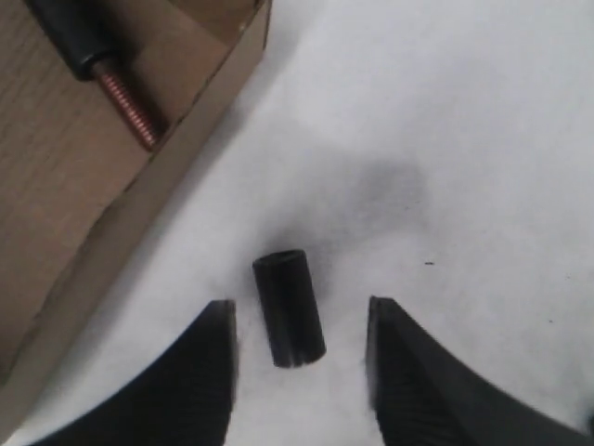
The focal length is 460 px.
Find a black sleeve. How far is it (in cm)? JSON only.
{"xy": [289, 308], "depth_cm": 14.2}
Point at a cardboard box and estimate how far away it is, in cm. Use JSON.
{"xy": [83, 186], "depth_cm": 14.8}
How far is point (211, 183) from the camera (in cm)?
15.4
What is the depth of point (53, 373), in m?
0.15
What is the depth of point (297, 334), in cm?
14.2
